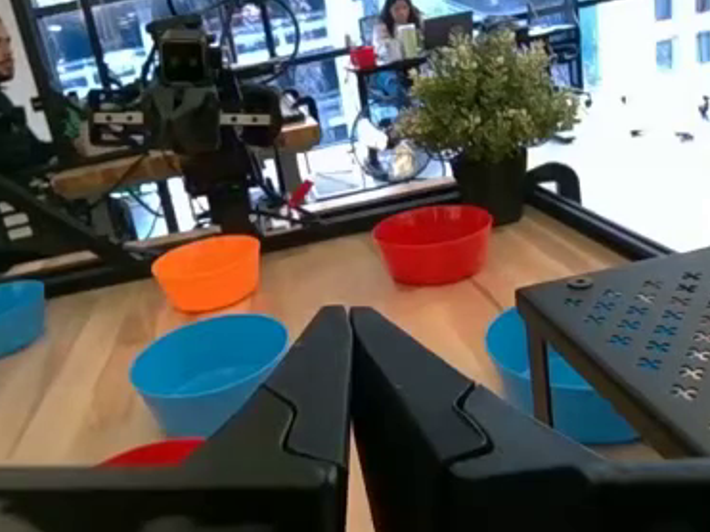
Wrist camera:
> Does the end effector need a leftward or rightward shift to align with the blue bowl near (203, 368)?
left
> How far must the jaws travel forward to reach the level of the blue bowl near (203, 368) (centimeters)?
33.4
